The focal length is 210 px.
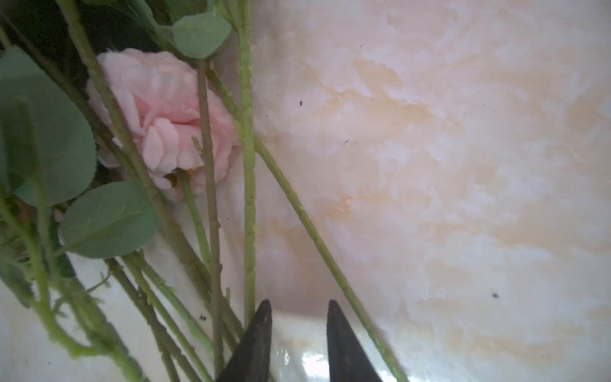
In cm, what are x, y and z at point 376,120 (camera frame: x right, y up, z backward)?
(4.4, 3.6, -11.8)

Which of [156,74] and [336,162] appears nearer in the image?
[156,74]

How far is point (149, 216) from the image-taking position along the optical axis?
10.3cm

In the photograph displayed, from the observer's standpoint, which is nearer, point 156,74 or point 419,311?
point 156,74

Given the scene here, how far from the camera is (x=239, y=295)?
0.404ft

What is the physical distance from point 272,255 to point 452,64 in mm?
137

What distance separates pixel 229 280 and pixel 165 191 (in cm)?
5.8

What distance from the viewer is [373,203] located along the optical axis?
115mm

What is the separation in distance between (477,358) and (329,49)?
0.17 meters

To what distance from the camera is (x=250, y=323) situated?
0.08m

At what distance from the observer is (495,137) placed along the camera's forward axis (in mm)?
108

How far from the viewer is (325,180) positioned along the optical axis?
0.393 feet

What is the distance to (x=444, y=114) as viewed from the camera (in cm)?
11.3

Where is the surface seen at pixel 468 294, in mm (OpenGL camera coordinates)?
(85, -48, -106)

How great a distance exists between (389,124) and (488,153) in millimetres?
50

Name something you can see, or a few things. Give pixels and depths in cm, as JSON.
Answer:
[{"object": "slanting stem", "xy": [318, 244], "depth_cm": 11.8}]

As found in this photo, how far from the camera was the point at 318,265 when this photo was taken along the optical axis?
11.7cm
